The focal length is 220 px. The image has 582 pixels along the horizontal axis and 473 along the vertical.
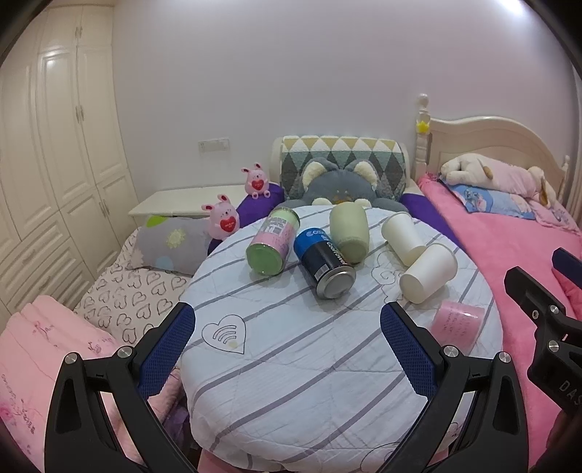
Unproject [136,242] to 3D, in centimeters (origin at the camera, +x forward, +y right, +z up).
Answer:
(111.1, -88.6, -1.7)

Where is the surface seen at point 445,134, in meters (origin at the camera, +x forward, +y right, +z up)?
(0.944, 0.913, 0.604)

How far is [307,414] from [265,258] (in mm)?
239

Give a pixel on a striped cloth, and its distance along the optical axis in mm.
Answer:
[291,349], 256 mm

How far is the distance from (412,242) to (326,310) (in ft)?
0.621

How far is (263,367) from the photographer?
23.6 centimetres

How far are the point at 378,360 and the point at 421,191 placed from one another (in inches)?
42.30

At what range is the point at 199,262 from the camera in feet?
3.272

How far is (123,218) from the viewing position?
1585 mm

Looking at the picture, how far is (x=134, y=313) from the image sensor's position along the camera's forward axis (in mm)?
810

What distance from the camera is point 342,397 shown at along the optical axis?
0.644ft

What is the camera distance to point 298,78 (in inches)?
39.73

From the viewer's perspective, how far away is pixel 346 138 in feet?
3.638

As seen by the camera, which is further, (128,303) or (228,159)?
(228,159)

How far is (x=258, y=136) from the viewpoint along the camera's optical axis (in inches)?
49.93

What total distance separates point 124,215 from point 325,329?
6.606 ft

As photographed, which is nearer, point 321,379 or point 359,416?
point 359,416

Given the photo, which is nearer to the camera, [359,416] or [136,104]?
[359,416]
